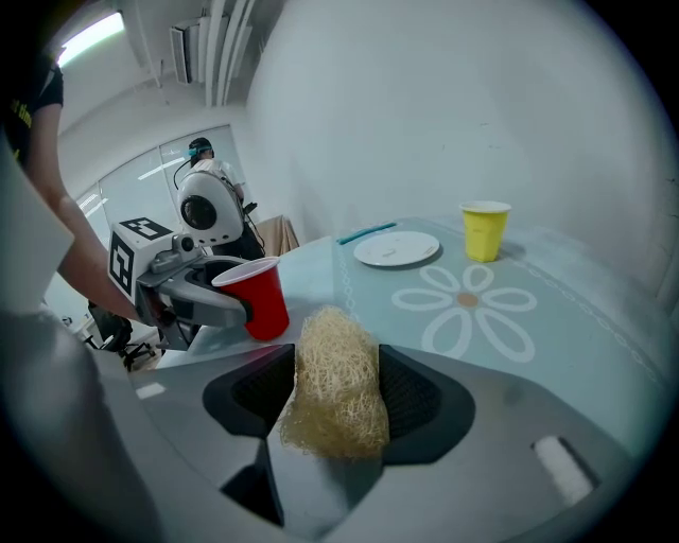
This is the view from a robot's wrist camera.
Q: Estimate the camera's range to the cup located at (259, 301). A rough figure will do.
A: The depth is 14 cm.
Q: Can you tell how far the scrubber located at (337, 383) is from the camera? A rough figure will do.
A: About 7 cm from the camera.
Q: I need to know which of pixel (244, 335) and pixel (398, 358) is farther from the camera.
A: Pixel (244, 335) is further.
Q: What's the distance from my viewpoint to pixel (416, 208)? A rough figure will do.
A: Looks like 67 cm.
